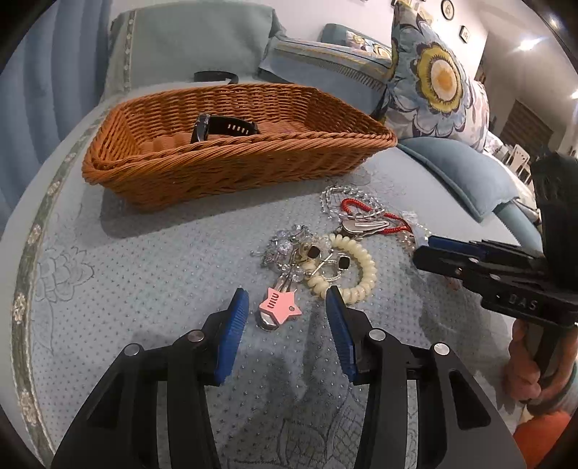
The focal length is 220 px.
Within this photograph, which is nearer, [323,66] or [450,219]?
[450,219]

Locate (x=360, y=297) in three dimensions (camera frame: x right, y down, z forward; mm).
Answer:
(48, 39, 138)

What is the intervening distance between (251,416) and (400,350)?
3.09 inches

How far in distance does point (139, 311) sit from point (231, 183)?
120mm

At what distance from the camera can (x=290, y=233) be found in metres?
0.166

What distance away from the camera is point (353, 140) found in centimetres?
16.6

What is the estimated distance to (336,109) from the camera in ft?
0.859

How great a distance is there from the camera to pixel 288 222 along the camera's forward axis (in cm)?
17.7

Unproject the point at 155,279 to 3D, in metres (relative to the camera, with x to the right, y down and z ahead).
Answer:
(-0.085, 0.026, 0.122)

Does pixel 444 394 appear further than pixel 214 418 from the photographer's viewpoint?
No

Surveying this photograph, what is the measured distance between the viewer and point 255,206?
0.182 metres

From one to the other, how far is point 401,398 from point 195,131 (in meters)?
0.199

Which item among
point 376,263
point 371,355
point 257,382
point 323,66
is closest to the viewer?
point 371,355

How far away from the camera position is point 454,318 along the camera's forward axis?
14.1 centimetres

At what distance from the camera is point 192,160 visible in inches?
4.48

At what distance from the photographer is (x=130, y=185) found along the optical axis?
11.1 centimetres

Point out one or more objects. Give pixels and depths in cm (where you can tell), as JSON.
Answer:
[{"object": "blue cushion", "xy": [459, 172], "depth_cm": 34.9}, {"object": "black band", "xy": [215, 76]}, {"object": "black watch", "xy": [220, 127], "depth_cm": 19.3}, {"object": "red cord", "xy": [361, 207]}, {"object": "cream coil bracelet", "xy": [356, 269]}, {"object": "floral pillow", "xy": [437, 79], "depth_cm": 31.8}]

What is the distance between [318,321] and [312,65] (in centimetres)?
81.1
